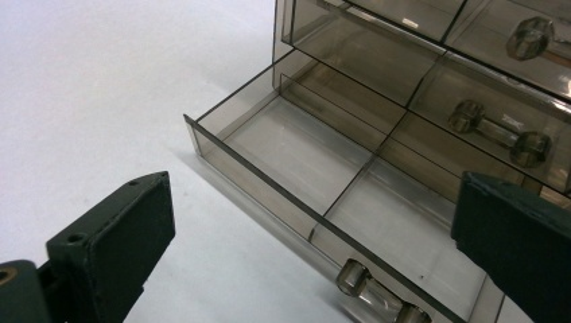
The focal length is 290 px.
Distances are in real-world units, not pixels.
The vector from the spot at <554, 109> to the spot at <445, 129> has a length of 1.4 in.
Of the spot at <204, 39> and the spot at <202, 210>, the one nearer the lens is the spot at <202, 210>.
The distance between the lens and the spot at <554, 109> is 4.0 in.
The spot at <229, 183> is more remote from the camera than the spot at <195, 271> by 1.0 in.
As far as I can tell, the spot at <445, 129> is 5.1 in from the camera.
